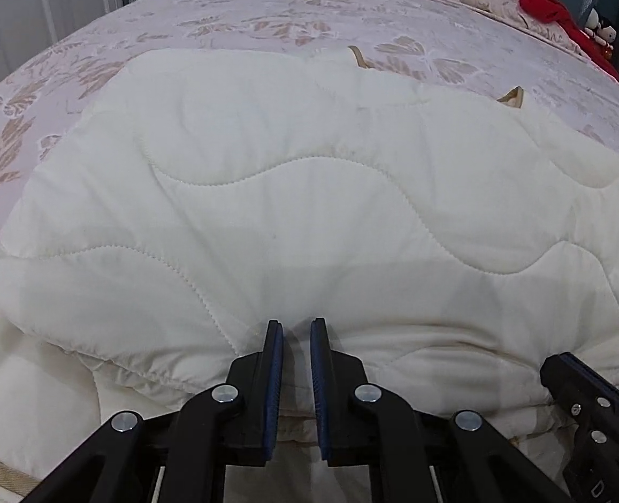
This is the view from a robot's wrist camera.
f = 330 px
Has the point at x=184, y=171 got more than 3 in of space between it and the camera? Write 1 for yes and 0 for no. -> 1
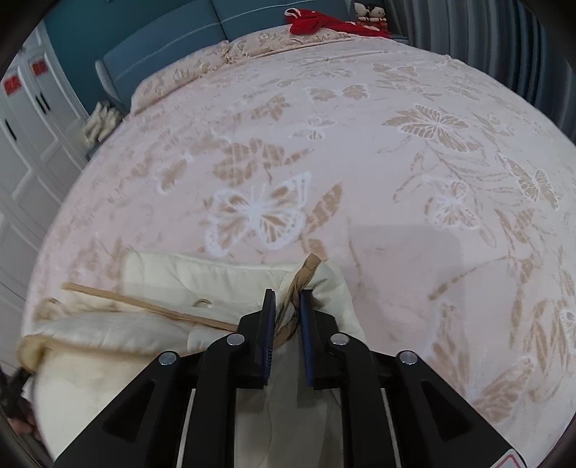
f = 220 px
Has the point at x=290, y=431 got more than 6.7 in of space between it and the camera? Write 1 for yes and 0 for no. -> 0
